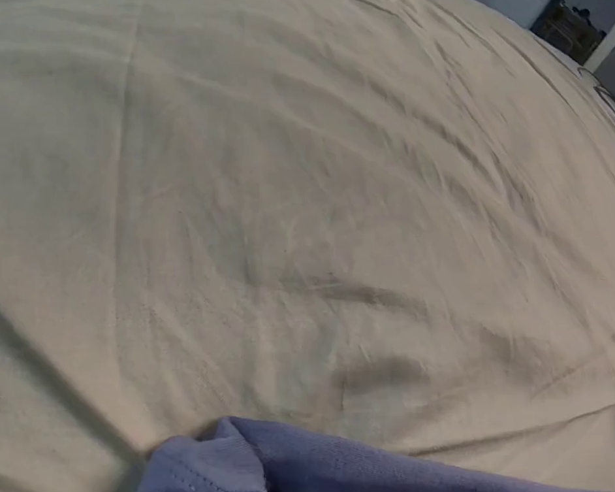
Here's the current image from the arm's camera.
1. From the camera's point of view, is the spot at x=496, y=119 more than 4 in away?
Yes.
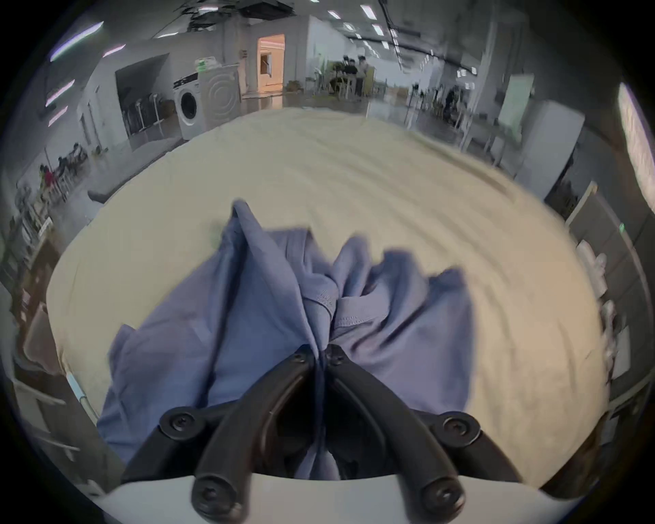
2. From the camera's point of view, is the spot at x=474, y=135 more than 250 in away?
No.
